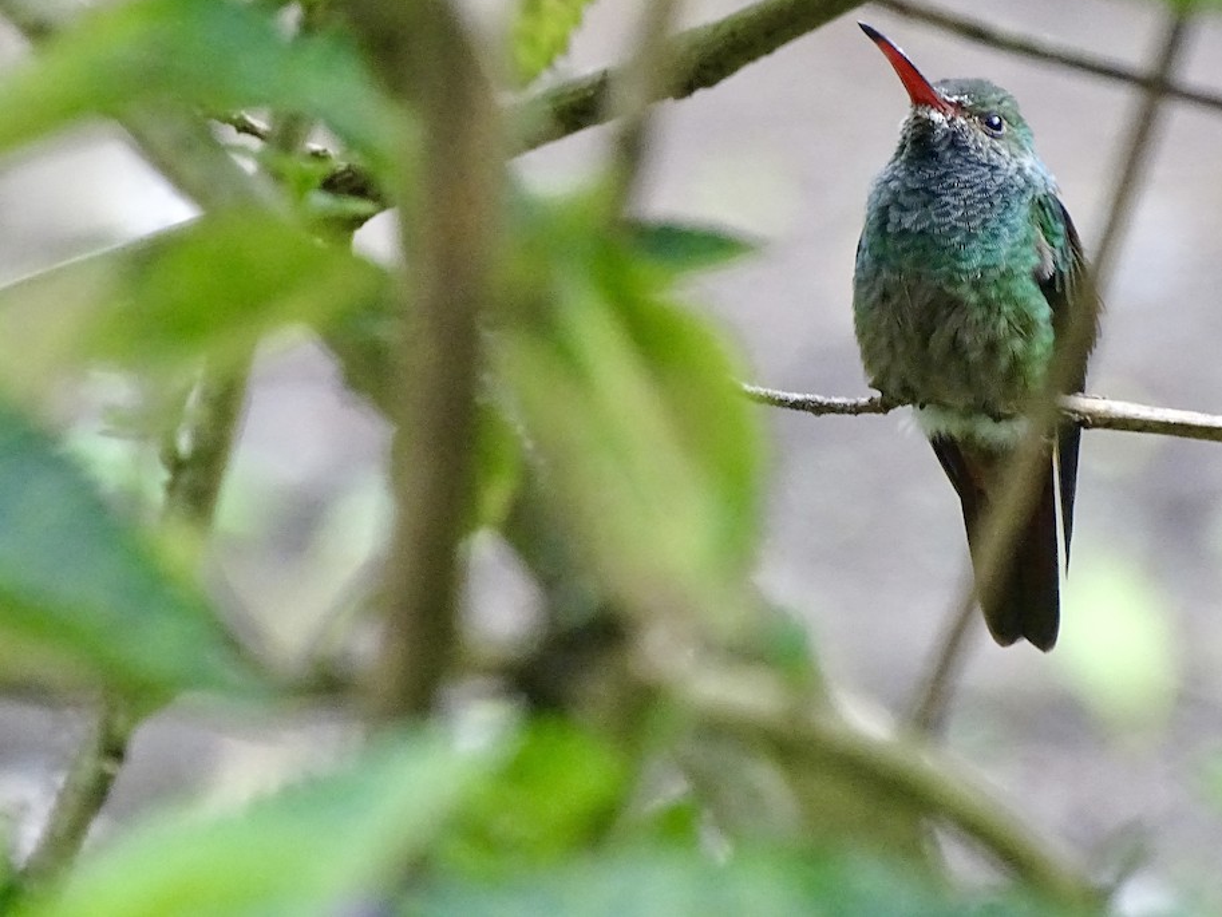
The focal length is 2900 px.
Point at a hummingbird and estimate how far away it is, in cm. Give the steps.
Pixel: (973, 321)
Edge pixels: (873, 27), (1027, 639)
Size in the image = sqrt((1027 - 873)**2 + (639 - 27)**2) = 631 px
True size ~ 9.2 cm
Distance from the camera = focal length * true size / size in the image = 2900 * 9.2 / 631 = 42.3 cm
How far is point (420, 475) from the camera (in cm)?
15.8
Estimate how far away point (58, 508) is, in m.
0.16
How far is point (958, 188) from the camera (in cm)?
42.5
